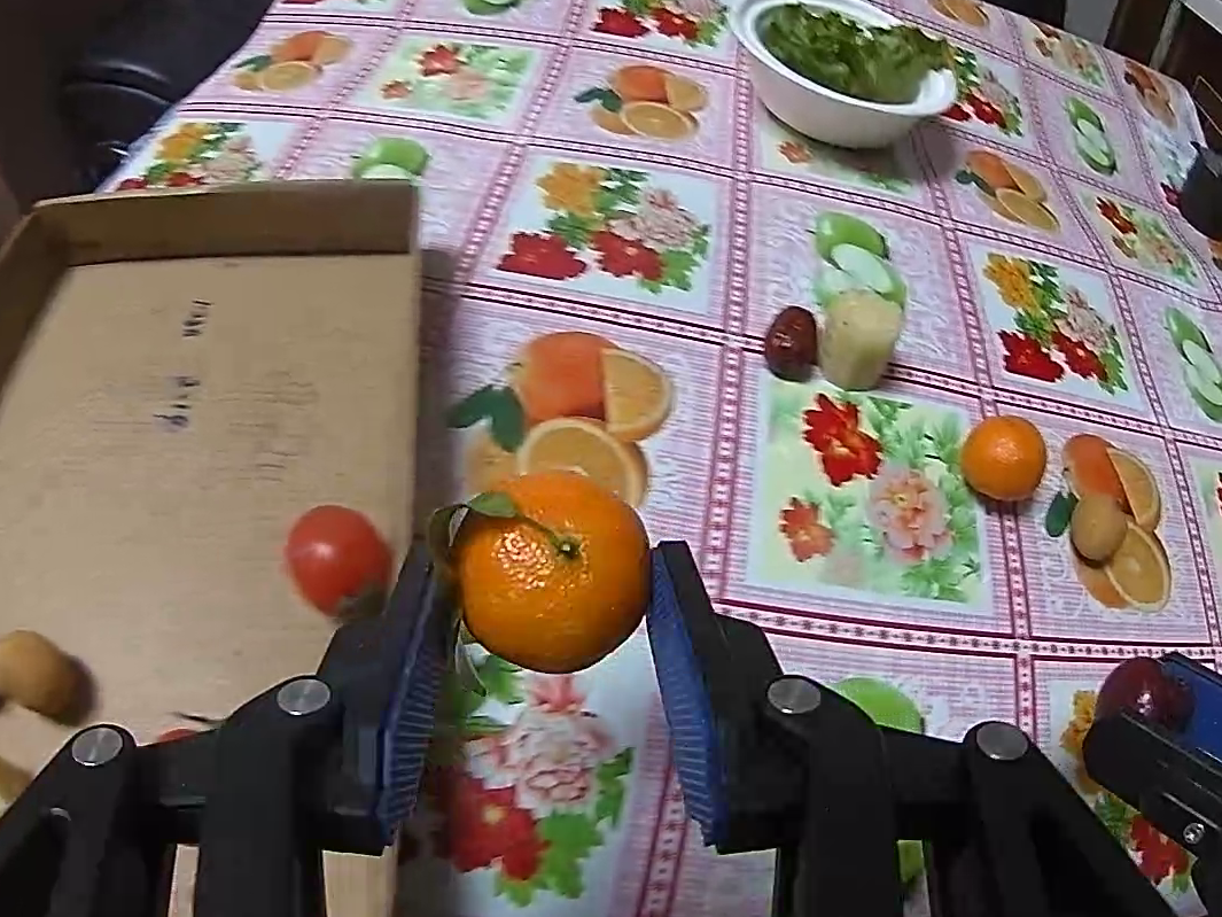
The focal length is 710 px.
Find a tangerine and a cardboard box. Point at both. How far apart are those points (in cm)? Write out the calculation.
Tangerine: pixel (553, 582), depth ≈ 10.5 cm
Cardboard box: pixel (164, 375), depth ≈ 26.4 cm
Difference across the image ≈ 16.3 cm
Depth difference = 26.4 - 10.5 = 15.9 cm
Straight-line distance = √(difference across the image² + depth difference²) = √(16.3² + 15.9²) = 22.8 cm
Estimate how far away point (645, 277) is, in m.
0.318
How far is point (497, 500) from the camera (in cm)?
11.4
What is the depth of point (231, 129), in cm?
39.2
